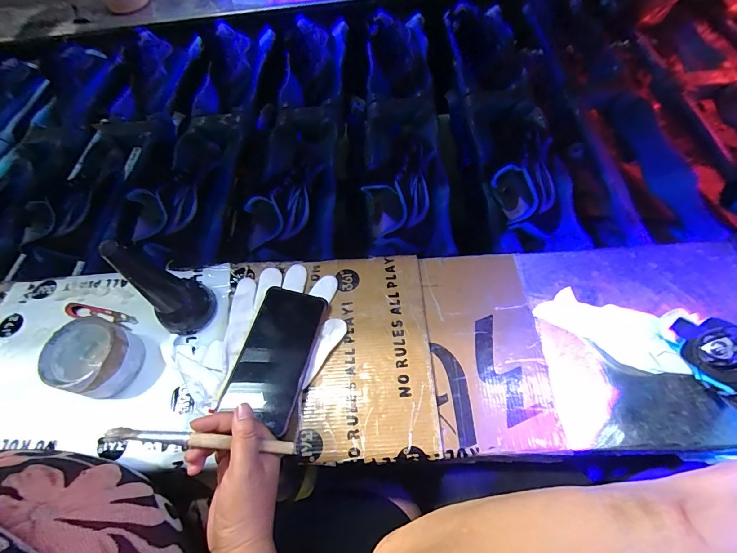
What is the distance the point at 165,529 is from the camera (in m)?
0.31

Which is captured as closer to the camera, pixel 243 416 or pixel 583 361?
pixel 243 416

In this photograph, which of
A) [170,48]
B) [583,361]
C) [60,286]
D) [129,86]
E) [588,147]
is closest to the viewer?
[583,361]

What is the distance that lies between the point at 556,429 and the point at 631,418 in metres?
0.08

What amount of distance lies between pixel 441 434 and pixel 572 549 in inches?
7.12

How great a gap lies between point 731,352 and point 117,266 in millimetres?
548

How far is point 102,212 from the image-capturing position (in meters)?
0.60

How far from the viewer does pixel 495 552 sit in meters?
0.20

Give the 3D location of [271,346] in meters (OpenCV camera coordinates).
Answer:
(-0.111, 0.081, 0.407)

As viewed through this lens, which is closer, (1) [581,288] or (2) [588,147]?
(1) [581,288]

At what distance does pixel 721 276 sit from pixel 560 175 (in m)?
0.26

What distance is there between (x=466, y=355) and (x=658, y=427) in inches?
7.87

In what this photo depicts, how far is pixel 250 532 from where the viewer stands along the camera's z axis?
289 millimetres

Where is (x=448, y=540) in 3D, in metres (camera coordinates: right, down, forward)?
(0.048, 0.159, 0.213)

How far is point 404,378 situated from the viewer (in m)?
0.40

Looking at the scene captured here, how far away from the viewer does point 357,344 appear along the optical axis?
42.6 centimetres

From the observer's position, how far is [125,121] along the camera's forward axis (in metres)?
0.80

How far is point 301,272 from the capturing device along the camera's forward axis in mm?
478

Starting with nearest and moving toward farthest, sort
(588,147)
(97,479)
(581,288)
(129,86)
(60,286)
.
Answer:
(97,479)
(581,288)
(60,286)
(588,147)
(129,86)

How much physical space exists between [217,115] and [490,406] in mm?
757

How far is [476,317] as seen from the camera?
0.43 meters

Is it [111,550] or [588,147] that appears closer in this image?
[111,550]

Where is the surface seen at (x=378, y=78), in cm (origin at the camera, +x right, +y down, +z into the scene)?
(2.2, -45.6, 81.7)
